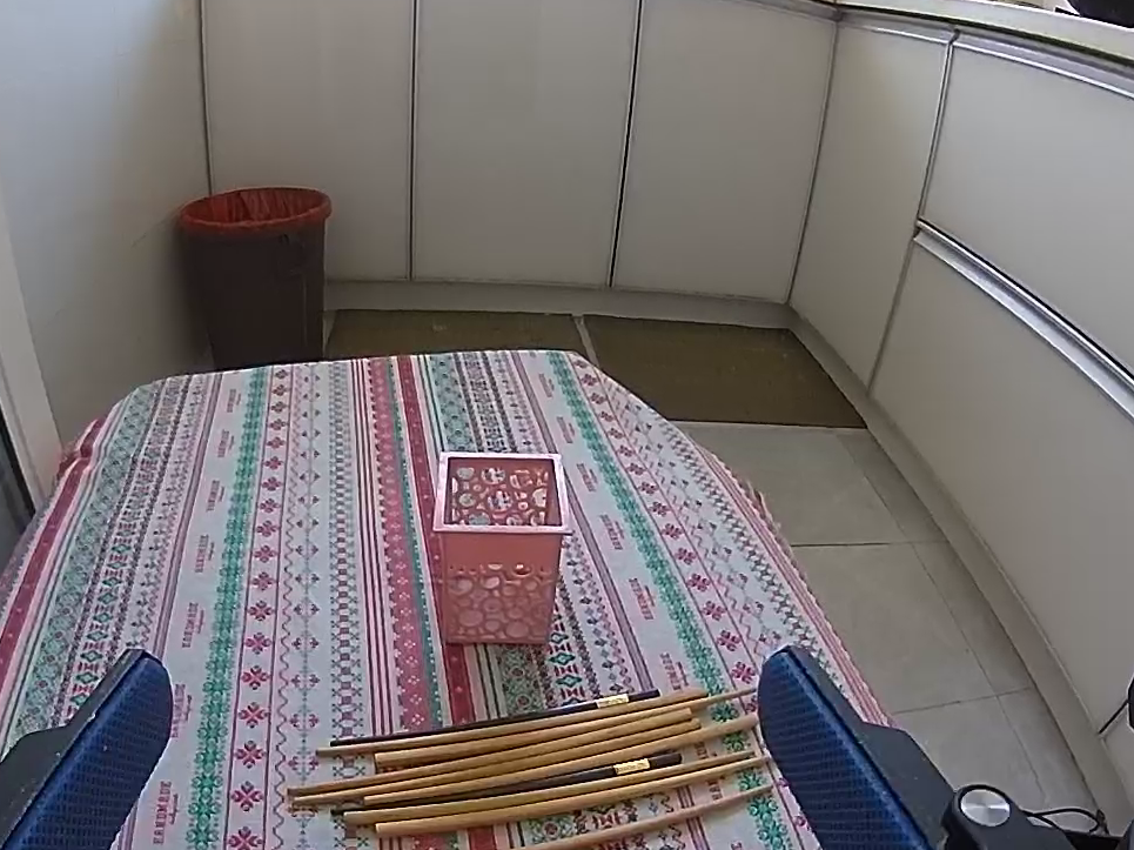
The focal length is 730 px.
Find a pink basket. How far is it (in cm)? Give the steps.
Location: (498, 502)
Edge pixels: (498, 642), (502, 454)
Apparent size = sqrt((502 - 498)^2 + (642 - 454)^2) = 188 px
Actual size: about 11.9 cm
Distance = focal length * actual size / apparent size = 730 * 11.9 / 188 = 46.2 cm
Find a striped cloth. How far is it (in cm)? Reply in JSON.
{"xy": [236, 523], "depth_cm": 53.9}
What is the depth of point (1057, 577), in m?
0.645
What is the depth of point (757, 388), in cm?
128.1
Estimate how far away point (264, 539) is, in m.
0.527
